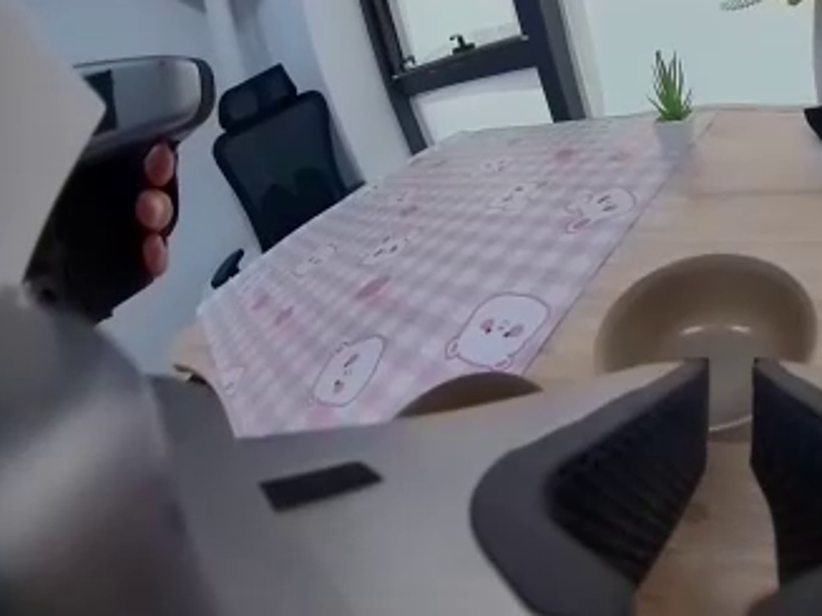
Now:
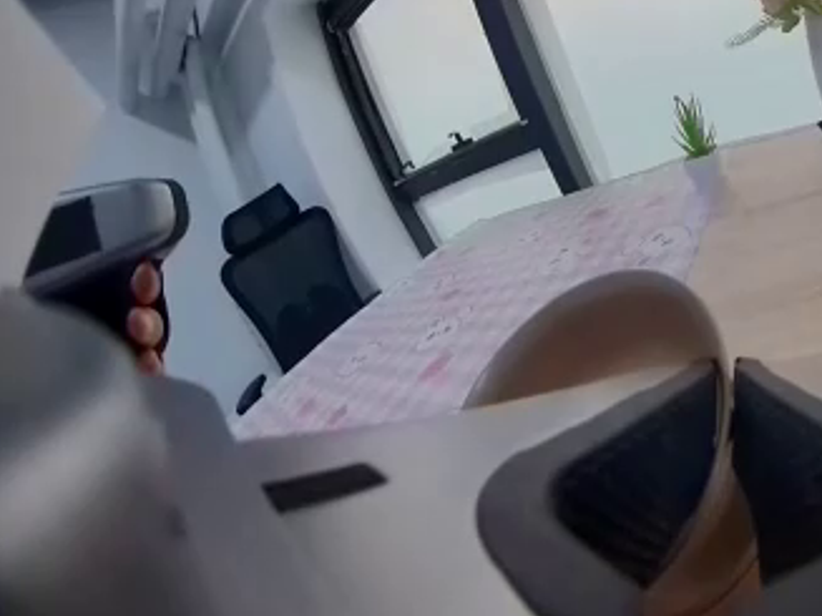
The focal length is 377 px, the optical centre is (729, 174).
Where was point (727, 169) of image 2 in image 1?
[700, 137]
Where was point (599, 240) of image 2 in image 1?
[552, 186]
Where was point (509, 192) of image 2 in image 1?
[501, 105]
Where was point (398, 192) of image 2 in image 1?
[396, 86]
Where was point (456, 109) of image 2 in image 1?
[462, 11]
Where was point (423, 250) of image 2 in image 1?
[413, 147]
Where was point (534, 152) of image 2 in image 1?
[530, 69]
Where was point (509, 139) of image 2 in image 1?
[508, 51]
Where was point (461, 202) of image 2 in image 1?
[454, 106]
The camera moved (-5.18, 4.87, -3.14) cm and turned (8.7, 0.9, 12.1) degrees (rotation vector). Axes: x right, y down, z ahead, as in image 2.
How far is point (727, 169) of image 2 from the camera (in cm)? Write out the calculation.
Match in image 1: (700, 137)
Lens distortion: small
With the camera's turn undone = (700, 137) rotated by (-8.7, -0.9, -12.1) degrees = (693, 201)
Disparity in x = 693 − 727 = -34 px
Pixels from centre = 693 − 729 = -36 px
Depth = (focal length × move right − pixels from centre × move ahead) / disparity = (377 × (-5.18) − (-36) × (-3.14)) / (-34) = (-1952.86 − 113.04) / (-34) = -2065.9 / (-34) = 60.8 cm
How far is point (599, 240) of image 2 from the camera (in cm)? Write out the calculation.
Match in image 1: (552, 186)
Lens distortion: too large to triangulate
Depth ≈ 50.6 cm
